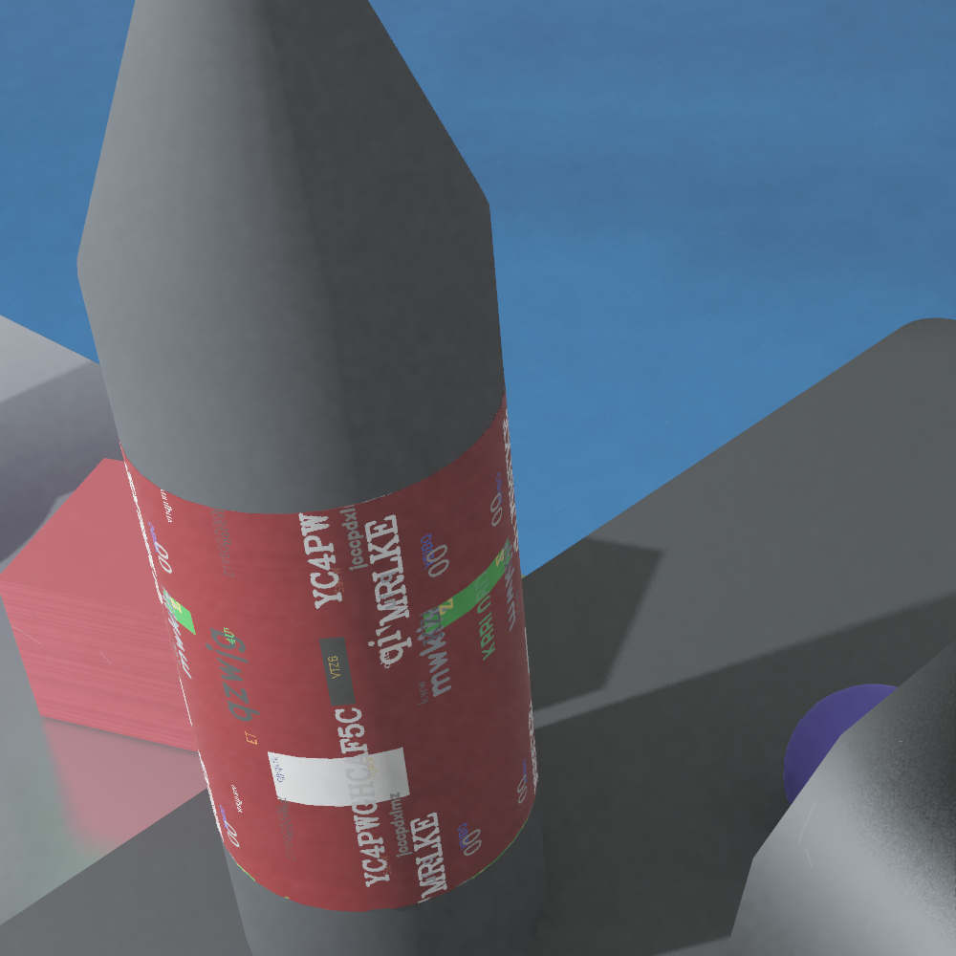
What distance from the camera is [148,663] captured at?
0.448 metres

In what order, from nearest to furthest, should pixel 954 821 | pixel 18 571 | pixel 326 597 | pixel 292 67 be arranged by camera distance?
pixel 954 821 < pixel 292 67 < pixel 326 597 < pixel 18 571

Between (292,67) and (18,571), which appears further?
(18,571)

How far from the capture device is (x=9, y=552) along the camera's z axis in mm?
544

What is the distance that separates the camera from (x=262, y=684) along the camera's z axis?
328 mm

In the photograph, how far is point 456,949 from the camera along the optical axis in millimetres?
380

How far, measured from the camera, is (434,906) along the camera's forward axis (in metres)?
0.369

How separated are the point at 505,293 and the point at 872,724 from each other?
1736 millimetres

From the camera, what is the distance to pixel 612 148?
85.60 inches

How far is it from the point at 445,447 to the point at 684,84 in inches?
82.63

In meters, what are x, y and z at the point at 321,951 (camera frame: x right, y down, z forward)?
(-0.035, 0.106, 0.377)

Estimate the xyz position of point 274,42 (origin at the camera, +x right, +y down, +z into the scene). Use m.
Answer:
(-0.032, -0.069, 0.268)

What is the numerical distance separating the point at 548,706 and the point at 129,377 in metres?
0.206

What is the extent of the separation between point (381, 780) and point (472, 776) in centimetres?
2.2

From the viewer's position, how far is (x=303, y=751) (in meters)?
0.337

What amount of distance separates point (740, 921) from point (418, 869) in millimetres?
176

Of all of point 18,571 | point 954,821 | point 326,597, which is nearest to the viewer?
point 954,821

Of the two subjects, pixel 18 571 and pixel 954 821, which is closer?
pixel 954 821

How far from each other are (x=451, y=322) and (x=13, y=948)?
8.56 inches

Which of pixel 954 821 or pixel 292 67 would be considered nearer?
pixel 954 821

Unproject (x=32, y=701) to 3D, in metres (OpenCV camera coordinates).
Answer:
(-0.129, 0.065, 0.487)

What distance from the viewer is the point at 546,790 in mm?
443

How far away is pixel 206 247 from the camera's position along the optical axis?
27.6 centimetres
